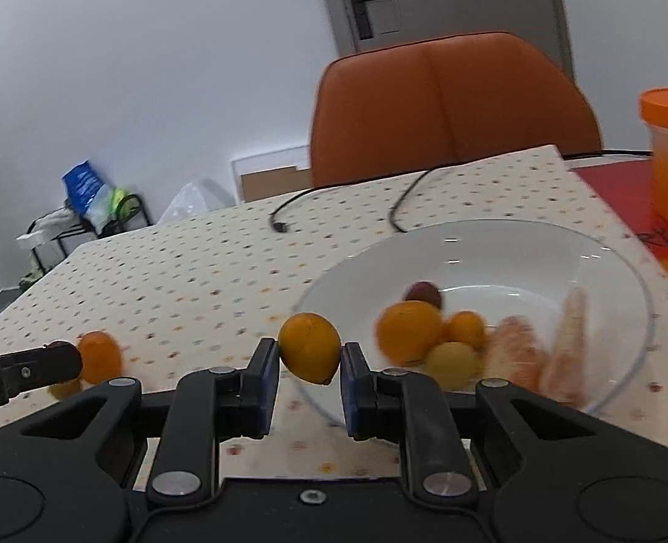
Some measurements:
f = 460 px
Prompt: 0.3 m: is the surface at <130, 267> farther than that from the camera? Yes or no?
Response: Yes

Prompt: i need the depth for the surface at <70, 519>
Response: Roughly 0.045 m.

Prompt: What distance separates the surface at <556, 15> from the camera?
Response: Roughly 1.360 m.

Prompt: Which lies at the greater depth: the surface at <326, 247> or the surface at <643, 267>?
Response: It's the surface at <326, 247>.

